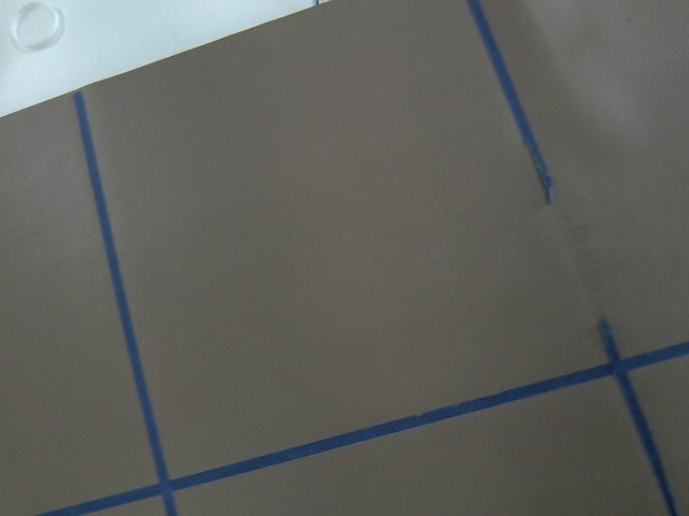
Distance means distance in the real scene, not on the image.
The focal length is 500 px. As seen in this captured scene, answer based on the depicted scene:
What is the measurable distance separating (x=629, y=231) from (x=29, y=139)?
57.4cm

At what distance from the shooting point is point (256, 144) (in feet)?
1.550

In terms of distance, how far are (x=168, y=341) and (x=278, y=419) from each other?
12.5cm

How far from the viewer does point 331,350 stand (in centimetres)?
43.8

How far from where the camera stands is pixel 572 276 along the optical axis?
417 millimetres

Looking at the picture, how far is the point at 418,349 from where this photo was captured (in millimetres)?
428

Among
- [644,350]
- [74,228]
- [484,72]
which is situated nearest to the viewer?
[644,350]

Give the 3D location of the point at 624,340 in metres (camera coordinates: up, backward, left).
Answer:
(-0.065, -0.405, -0.228)

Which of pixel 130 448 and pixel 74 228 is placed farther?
pixel 74 228

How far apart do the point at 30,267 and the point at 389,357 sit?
1.181ft

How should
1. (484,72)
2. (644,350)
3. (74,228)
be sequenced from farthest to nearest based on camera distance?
(74,228) → (484,72) → (644,350)

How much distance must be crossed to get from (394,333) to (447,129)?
188mm

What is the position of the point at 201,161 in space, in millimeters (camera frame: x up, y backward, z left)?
(94, -478, 136)

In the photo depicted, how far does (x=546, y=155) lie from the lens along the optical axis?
433 mm

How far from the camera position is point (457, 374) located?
42.0 centimetres

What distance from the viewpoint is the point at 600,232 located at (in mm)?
418

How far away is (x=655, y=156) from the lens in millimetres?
419

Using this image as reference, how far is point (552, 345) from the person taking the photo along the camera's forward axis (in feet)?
1.353

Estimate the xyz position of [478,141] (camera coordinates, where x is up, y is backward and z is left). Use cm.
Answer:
(10.6, -44.3, -11.9)

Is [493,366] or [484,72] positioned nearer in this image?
[493,366]

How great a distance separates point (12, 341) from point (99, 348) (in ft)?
0.305

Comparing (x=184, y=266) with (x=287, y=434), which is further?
(x=184, y=266)

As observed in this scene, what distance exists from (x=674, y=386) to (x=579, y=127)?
22.6 cm
